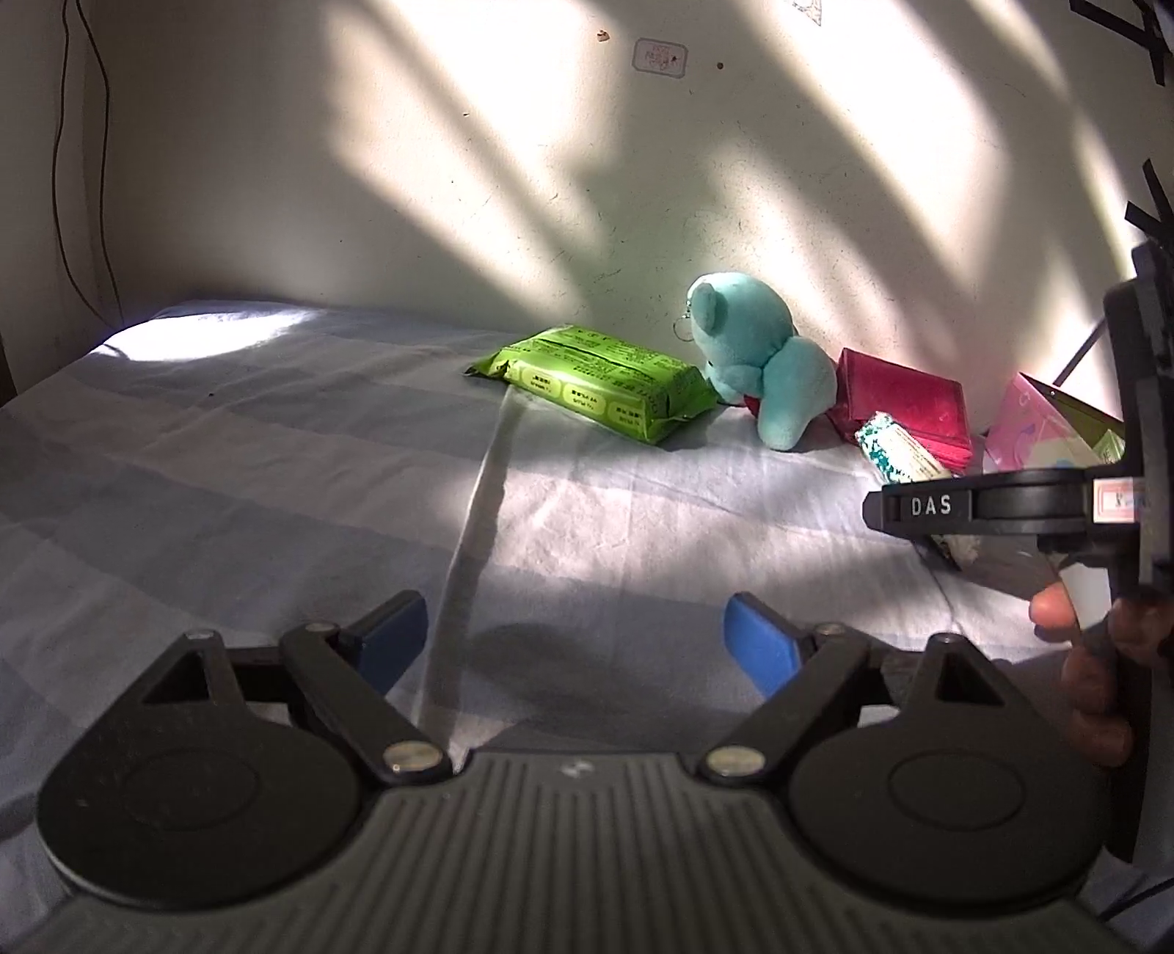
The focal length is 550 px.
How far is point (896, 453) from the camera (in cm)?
25.4
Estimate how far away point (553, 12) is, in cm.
26.6
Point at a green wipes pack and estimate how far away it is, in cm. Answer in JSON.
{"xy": [637, 392], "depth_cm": 28.1}
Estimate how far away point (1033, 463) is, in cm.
28.1
